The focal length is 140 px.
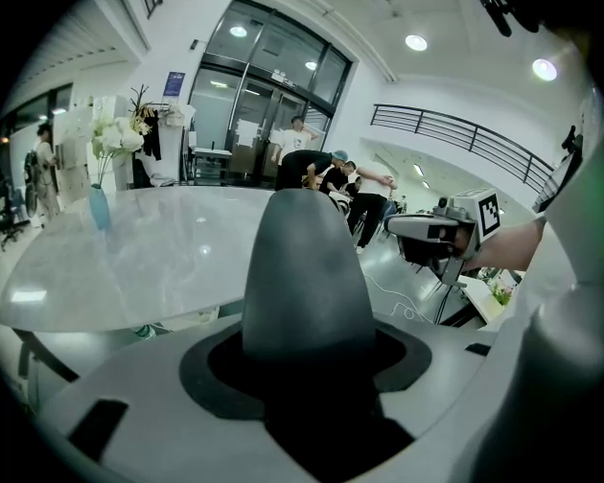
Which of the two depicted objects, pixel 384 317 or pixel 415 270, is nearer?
pixel 384 317

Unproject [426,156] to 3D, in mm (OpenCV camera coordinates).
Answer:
(3185, -2197, 2706)

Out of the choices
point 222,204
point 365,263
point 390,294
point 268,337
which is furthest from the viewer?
point 365,263

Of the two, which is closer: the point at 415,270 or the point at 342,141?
the point at 415,270

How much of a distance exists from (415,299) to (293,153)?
2.413 m

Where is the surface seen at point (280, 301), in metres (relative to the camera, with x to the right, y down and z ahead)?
(-0.012, 0.034, 0.078)

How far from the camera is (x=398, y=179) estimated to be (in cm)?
448.5

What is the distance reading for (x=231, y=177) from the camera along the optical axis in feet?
9.218

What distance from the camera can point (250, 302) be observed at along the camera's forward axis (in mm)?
80

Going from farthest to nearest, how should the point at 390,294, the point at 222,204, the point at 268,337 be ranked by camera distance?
the point at 390,294 > the point at 222,204 > the point at 268,337

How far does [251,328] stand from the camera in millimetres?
72

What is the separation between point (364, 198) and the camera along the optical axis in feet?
5.174

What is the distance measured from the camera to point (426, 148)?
8.250 feet

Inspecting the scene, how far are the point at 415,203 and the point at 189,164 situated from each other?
6.411m

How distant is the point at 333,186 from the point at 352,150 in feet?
8.596

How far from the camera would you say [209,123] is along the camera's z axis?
6.505ft

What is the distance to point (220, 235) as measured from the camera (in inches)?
13.87

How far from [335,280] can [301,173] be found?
5.901 feet

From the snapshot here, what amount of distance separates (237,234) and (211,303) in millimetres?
221

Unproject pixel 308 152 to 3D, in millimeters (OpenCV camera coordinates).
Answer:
(71, -1058, 1566)

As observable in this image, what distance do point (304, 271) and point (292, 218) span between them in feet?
0.132

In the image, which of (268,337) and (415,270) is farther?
(415,270)

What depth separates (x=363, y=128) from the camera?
3446 millimetres
